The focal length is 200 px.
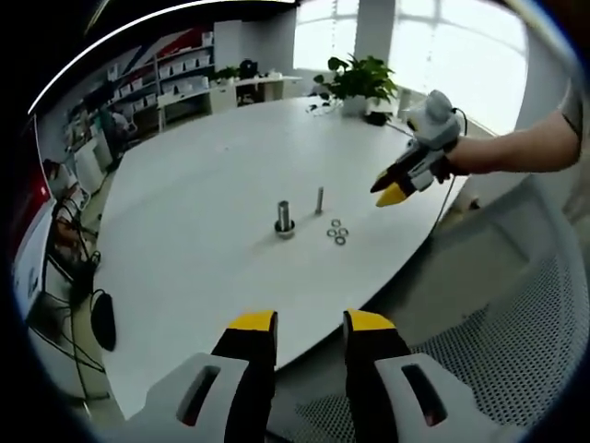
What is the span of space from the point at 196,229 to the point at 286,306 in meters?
0.232

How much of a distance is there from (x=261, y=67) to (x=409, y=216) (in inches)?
211.85

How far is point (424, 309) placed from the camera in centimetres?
24.7

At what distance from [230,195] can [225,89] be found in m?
2.761

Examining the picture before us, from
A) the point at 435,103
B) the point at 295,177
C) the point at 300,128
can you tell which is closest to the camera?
the point at 435,103

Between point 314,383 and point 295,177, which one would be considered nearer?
point 314,383

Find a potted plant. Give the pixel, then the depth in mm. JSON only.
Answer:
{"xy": [361, 80], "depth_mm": 731}

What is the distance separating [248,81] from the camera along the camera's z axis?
246.9 centimetres

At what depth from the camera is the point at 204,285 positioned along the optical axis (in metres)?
0.267

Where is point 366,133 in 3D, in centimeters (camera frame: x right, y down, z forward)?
(24.9, -38.4, 73.1)

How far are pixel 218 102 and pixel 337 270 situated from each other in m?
2.994

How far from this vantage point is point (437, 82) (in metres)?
1.511

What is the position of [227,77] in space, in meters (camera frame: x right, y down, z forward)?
(-1.302, -2.403, 2.304)

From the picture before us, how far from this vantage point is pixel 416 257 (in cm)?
32.5

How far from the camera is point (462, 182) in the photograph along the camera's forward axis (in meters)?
0.544

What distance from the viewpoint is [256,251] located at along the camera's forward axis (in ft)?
1.046

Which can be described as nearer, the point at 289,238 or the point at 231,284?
the point at 231,284

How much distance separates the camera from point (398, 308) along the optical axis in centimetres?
25.4
